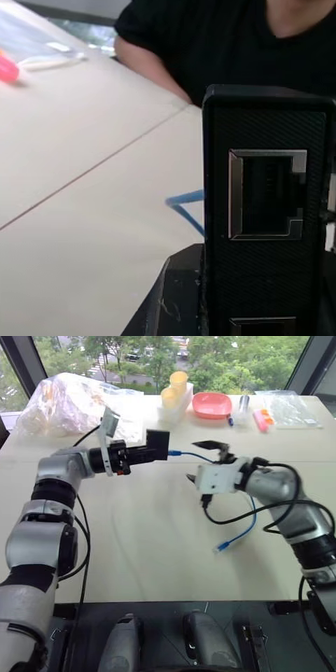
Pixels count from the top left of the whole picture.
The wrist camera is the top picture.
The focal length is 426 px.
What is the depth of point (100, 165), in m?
0.384
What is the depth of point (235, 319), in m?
0.074
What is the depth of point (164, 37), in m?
0.782
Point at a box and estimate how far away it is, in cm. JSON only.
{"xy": [268, 257], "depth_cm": 7.3}
